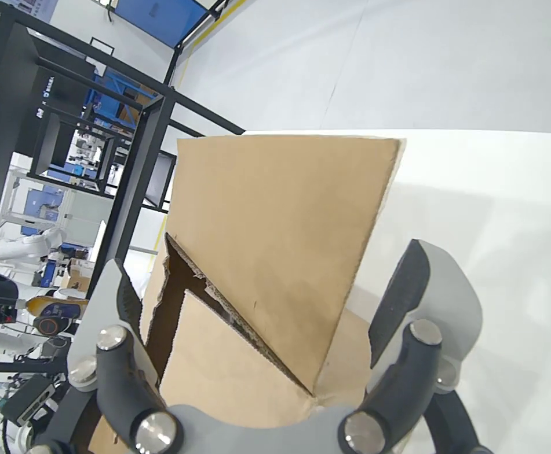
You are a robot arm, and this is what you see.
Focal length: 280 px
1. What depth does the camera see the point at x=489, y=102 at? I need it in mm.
797
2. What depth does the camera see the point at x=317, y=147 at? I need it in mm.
142
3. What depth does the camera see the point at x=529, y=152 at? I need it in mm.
212
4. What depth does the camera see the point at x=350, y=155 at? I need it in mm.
126
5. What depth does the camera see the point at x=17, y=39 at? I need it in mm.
526
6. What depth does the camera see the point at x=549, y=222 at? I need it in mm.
193
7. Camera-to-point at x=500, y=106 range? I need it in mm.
771
